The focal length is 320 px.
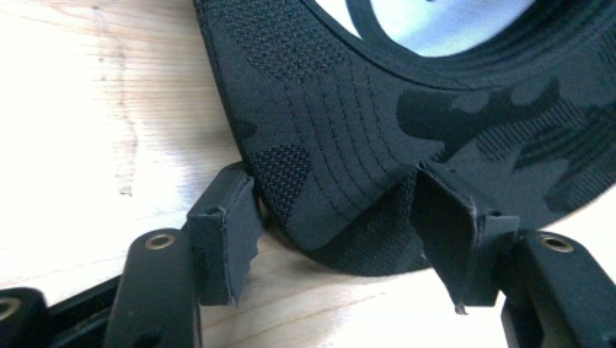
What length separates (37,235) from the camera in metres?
0.095

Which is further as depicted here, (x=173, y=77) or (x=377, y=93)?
(x=173, y=77)

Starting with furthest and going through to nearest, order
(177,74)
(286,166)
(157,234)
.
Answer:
(177,74)
(286,166)
(157,234)

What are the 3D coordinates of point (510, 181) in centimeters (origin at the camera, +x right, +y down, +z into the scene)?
(8.3, 0.3, 12.8)

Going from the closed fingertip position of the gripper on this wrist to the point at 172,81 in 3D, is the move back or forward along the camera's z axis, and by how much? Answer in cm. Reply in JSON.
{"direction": "forward", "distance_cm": 1.8}

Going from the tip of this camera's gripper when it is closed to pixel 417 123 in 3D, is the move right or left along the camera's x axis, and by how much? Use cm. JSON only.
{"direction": "right", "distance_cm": 2.6}

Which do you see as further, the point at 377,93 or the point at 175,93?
the point at 175,93

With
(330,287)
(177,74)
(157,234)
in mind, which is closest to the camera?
(157,234)

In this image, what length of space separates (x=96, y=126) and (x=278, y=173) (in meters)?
0.075

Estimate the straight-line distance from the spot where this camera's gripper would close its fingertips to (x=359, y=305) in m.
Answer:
0.041

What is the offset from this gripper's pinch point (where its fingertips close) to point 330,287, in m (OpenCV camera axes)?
(-0.001, 0.034, 0.000)

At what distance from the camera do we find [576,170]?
0.137m

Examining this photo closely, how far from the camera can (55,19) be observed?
13.0 centimetres

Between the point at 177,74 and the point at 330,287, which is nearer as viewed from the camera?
the point at 330,287

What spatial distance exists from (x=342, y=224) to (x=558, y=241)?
5.3cm

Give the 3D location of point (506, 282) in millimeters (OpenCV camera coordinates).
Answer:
(43, 23, 68)

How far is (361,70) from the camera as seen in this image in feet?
0.303

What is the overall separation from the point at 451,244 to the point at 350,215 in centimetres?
3.0

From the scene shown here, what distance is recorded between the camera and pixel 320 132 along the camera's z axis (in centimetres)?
9.2

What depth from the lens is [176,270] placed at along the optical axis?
59 millimetres

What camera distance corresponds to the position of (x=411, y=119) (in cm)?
10.0

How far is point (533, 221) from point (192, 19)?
7.14 inches

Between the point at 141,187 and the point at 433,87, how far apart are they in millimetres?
104

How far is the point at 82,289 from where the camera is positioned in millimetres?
93

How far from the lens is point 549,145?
5.13 inches

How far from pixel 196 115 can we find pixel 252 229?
0.065m

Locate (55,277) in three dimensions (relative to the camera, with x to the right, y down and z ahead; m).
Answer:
(-0.074, 0.031, 0.092)
